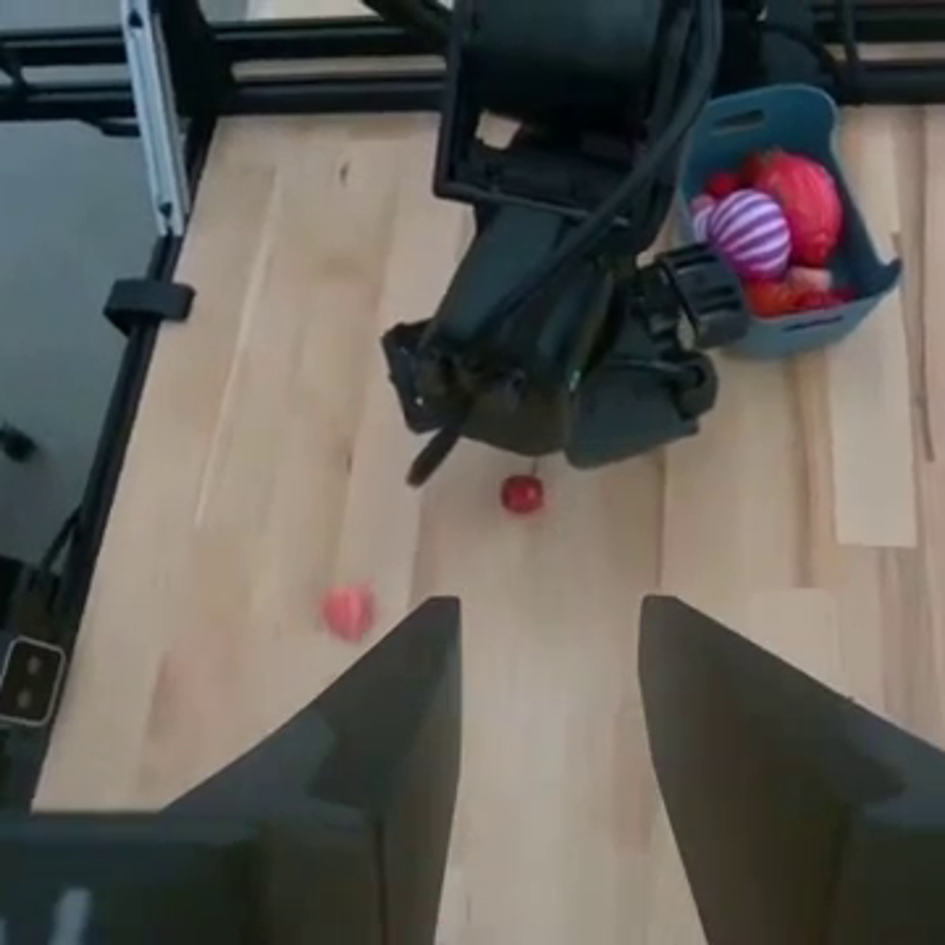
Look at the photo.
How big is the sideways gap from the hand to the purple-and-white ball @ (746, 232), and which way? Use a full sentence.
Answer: For the fingers to line up with the purple-and-white ball @ (746, 232), the hand should shift 13.8 cm to the right.
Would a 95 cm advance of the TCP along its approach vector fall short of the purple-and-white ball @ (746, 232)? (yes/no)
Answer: no
